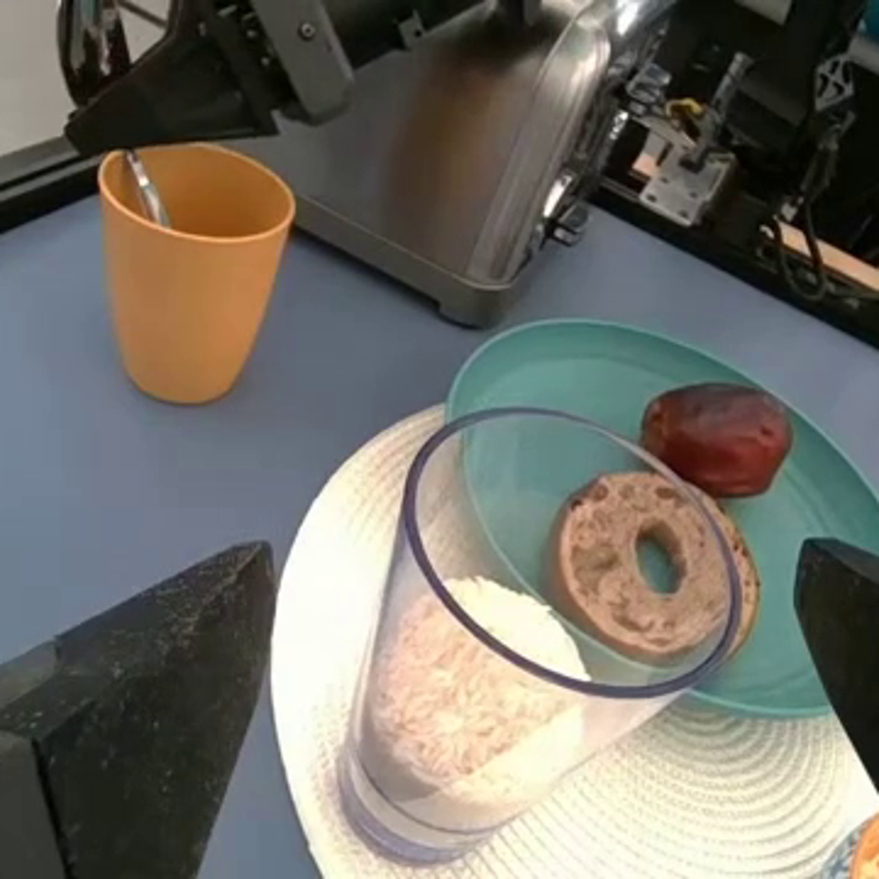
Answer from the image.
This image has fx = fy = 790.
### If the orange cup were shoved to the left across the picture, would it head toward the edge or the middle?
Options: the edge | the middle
the edge

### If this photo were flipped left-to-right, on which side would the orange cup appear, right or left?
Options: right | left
right

